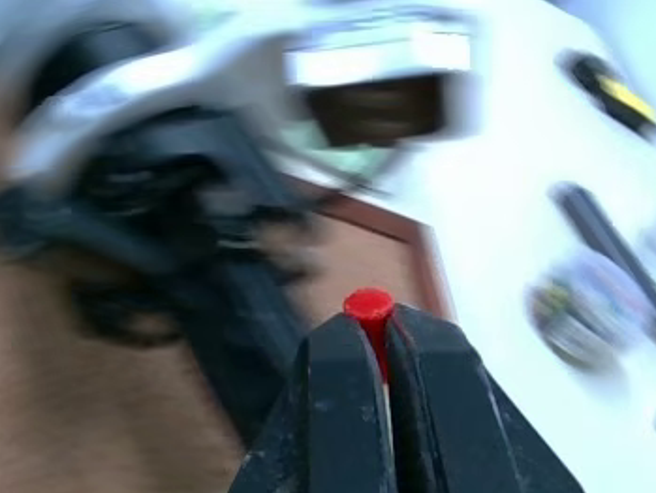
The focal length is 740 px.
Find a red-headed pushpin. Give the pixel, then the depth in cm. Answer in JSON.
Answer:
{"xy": [367, 305], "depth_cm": 10.0}

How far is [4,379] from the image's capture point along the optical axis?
21.8 cm

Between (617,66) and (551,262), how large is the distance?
485 mm

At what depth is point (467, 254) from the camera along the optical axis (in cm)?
44.6

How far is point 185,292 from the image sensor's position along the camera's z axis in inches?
7.37

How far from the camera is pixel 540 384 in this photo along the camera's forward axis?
407 millimetres

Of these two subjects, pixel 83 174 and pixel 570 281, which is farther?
pixel 570 281

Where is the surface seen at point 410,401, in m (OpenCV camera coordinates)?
(0.009, 0.016, 0.077)

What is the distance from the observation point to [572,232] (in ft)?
1.817

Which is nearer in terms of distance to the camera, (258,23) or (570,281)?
(258,23)

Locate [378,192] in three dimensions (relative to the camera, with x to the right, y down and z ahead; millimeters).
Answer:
(29, -31, 431)

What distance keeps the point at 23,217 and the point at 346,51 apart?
92 mm

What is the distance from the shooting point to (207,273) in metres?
0.182

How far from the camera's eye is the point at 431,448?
7.0 cm

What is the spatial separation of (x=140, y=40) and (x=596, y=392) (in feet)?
1.120

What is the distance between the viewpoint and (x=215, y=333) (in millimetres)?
180

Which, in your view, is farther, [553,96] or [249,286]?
[553,96]
